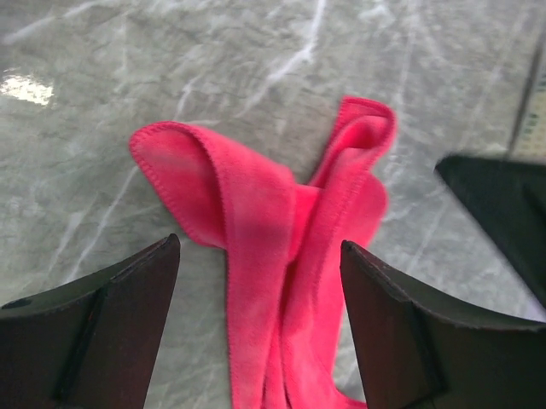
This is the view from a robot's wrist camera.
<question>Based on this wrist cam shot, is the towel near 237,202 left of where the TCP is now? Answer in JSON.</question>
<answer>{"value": true}</answer>
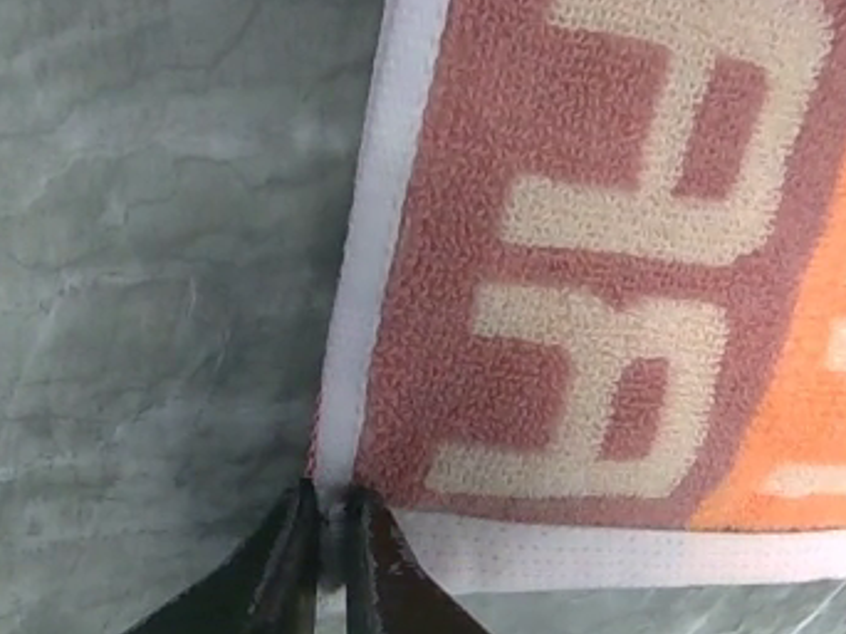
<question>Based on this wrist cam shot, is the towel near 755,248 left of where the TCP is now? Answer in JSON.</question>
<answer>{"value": false}</answer>
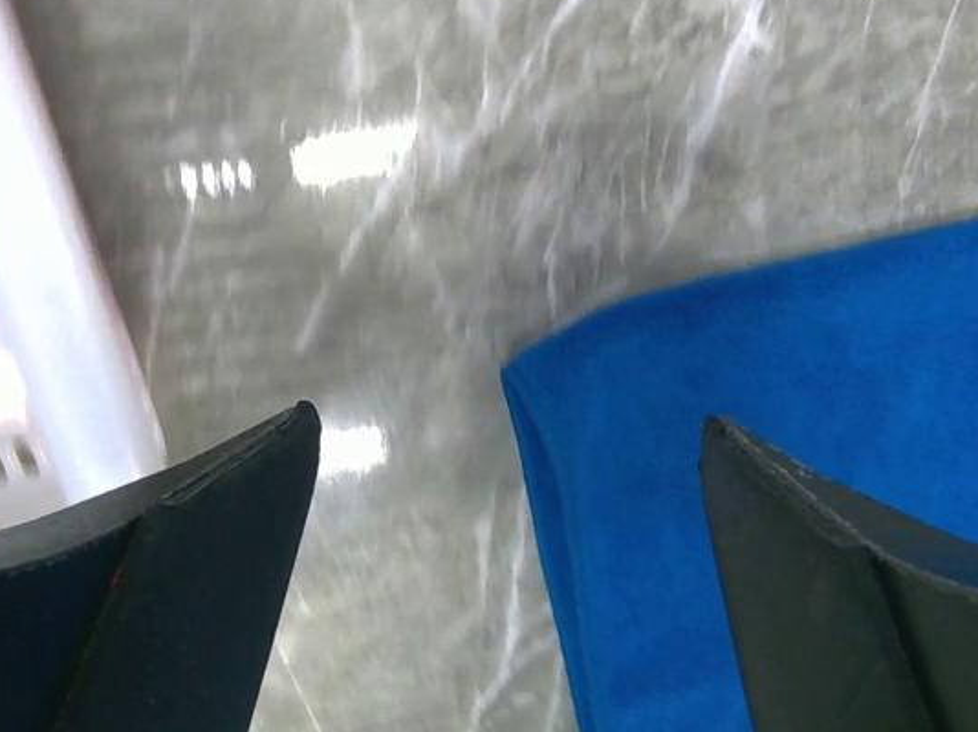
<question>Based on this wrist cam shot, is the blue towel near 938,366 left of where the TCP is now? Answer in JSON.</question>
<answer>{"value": false}</answer>
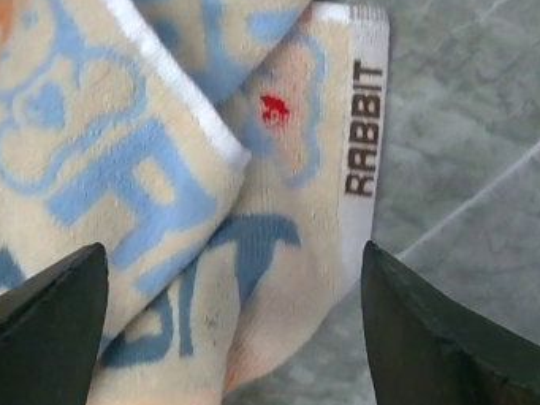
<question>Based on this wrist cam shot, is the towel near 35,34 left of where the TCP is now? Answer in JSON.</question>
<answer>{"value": true}</answer>
